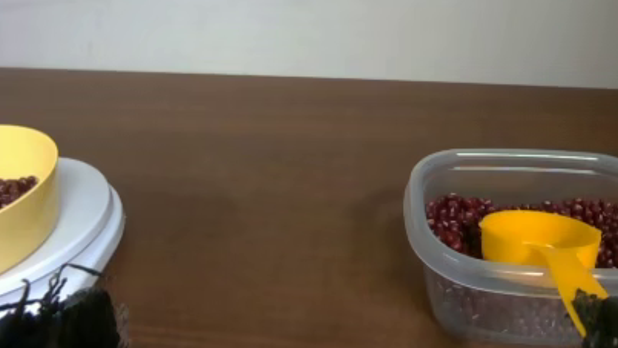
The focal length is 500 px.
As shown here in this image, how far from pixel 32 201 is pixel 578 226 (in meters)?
0.319

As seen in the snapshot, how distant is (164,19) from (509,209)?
1.533 feet

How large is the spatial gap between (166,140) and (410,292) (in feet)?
0.948

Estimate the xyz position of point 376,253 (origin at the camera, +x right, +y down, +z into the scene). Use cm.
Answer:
(4.9, 5.6, 35.5)

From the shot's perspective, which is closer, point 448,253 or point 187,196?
point 448,253

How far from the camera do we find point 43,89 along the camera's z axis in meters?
0.607

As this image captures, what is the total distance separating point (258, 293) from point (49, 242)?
13.1cm

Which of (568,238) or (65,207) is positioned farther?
(65,207)

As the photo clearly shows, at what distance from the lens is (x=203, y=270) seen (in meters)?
0.350

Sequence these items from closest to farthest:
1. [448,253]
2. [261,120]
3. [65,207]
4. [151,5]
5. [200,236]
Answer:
[448,253] → [65,207] → [200,236] → [261,120] → [151,5]

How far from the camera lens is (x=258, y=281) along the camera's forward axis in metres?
0.340

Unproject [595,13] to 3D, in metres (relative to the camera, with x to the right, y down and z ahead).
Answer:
(0.332, -0.186, 0.533)

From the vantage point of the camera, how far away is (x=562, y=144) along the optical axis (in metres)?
0.473

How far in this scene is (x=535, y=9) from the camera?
541 millimetres

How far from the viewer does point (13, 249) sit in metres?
0.304

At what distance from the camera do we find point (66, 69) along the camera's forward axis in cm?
65.5

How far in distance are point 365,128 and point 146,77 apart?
0.971ft

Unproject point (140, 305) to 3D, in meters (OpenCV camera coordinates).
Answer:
(-0.104, 0.081, 0.328)

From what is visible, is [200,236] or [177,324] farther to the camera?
[200,236]

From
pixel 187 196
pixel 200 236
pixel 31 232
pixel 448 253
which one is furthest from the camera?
pixel 187 196

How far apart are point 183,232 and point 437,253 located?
206 millimetres

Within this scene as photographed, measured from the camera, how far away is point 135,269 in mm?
353

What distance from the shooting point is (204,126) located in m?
0.521
